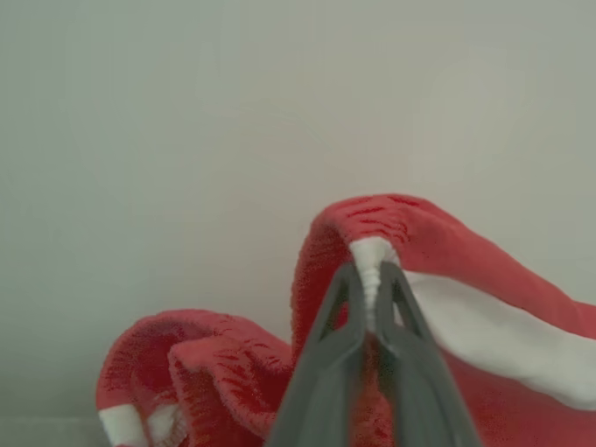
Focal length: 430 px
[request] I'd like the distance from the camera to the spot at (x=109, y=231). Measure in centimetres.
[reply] 28.4
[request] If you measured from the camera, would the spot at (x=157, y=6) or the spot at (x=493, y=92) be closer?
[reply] spot at (x=157, y=6)
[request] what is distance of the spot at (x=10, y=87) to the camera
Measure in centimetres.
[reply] 24.1
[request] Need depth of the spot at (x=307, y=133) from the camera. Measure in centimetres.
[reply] 29.5
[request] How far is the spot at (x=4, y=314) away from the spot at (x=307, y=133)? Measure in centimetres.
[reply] 22.7
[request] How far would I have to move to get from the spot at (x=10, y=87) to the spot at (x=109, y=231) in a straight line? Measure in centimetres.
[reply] 9.2
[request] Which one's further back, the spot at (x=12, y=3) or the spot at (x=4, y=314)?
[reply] spot at (x=4, y=314)
